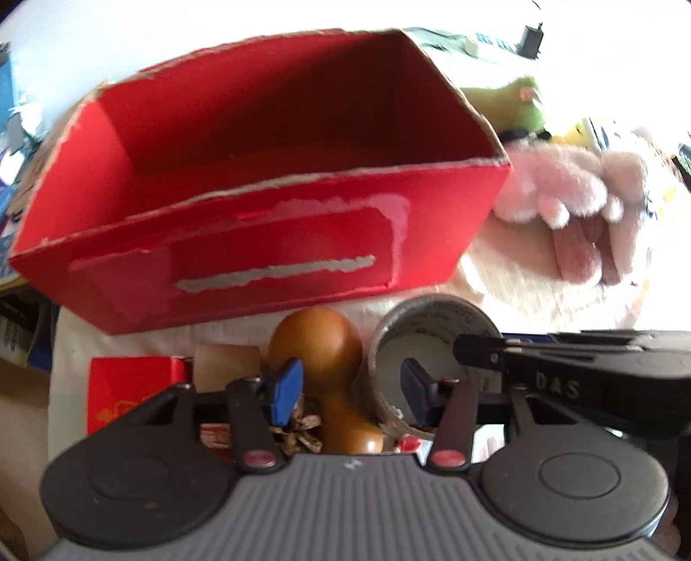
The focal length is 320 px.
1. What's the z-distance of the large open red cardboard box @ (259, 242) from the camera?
15.4 cm
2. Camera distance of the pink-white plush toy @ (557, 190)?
22.0 cm
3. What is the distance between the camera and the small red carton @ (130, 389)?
16.3 cm
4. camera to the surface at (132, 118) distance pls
22.6 cm
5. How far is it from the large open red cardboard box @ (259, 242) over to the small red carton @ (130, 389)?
13.3 cm
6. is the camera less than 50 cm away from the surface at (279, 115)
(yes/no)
Yes
